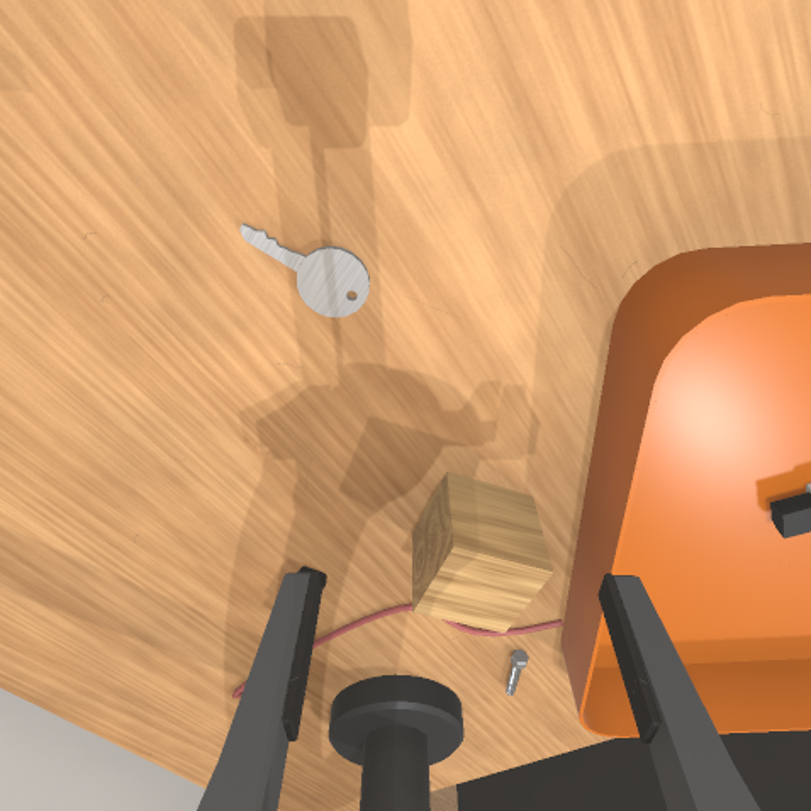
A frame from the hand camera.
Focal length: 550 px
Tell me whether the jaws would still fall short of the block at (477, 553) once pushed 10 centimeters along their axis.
No

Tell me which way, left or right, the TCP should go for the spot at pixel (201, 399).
Left.

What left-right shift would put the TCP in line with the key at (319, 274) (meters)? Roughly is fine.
I'd say 0.05 meters to the left.

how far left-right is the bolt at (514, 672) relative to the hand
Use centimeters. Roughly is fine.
It's 5 centimeters to the right.

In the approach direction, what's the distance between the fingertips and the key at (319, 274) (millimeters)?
Roughly 112 millimeters ahead of the tips.

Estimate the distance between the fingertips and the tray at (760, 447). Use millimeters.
Something like 192 millimeters.

